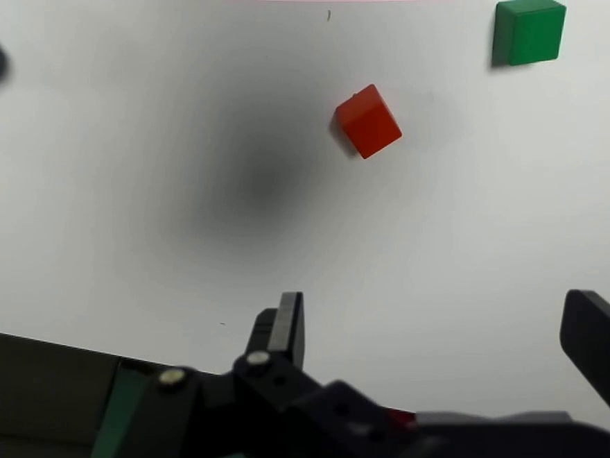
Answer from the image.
Operator: Give the pixel coordinates of the green cube. Return JSON.
Robot: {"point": [531, 32]}
Operator: Can the camera see the orange-red cube right now? Return JSON.
Robot: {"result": true}
Operator: Point to the white tabletop. Return JSON.
Robot: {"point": [489, 208]}
